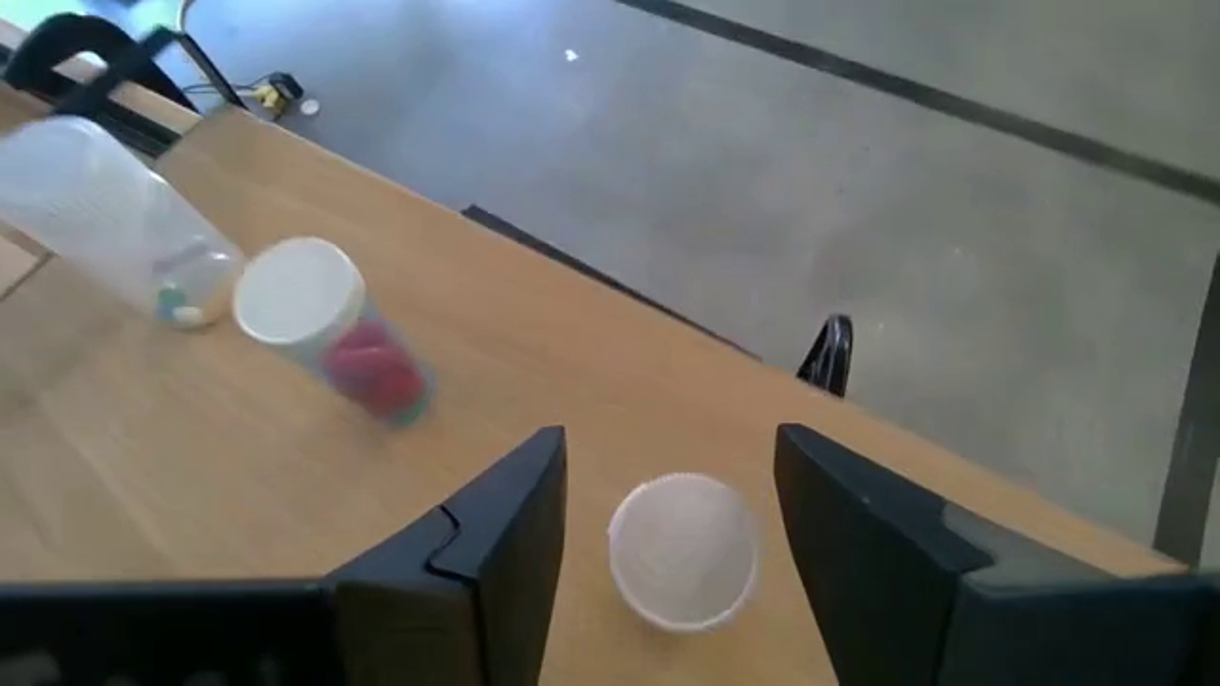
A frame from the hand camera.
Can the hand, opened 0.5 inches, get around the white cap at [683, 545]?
no
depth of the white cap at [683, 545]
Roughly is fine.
The depth is 4 inches.
